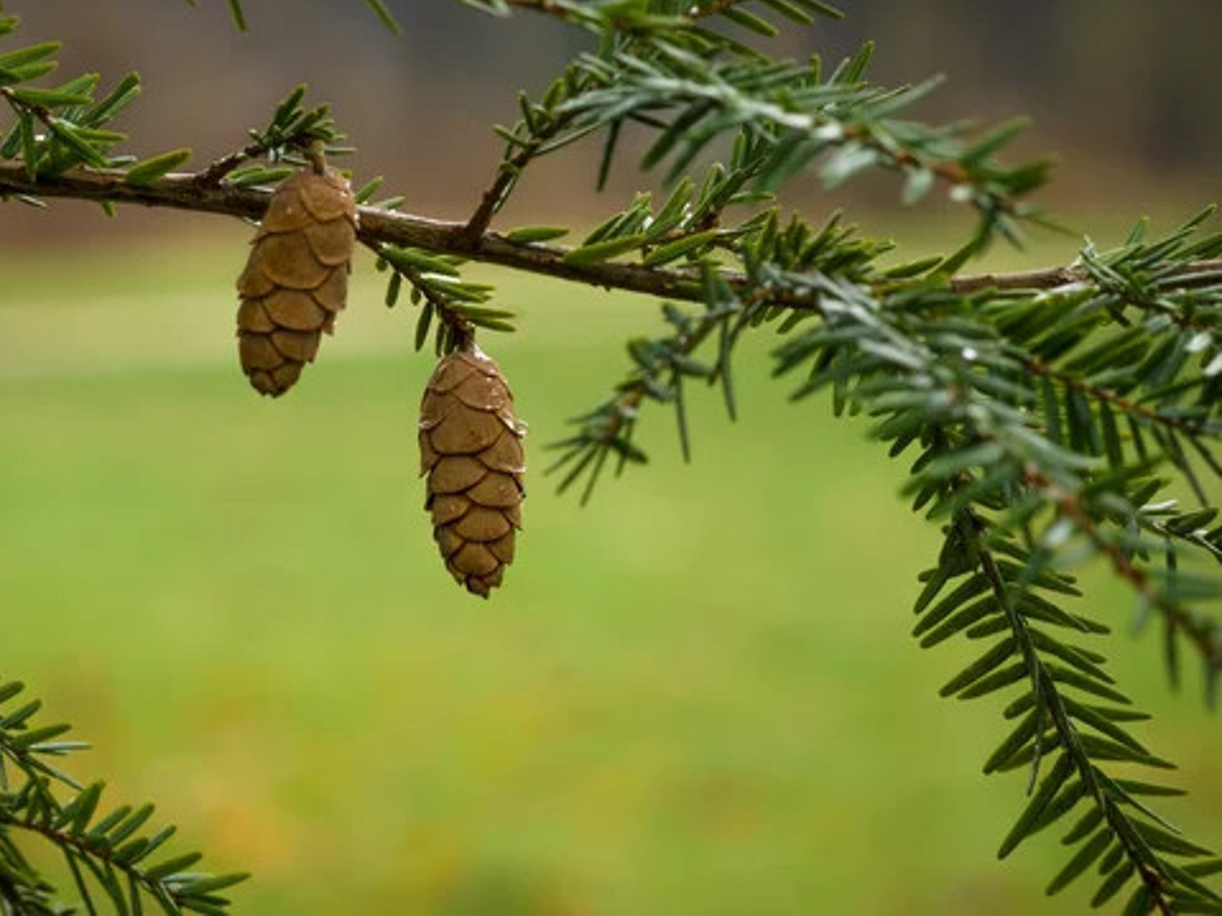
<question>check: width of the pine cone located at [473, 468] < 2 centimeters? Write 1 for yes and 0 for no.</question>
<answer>1</answer>
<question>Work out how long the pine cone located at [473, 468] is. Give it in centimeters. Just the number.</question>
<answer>2.3</answer>
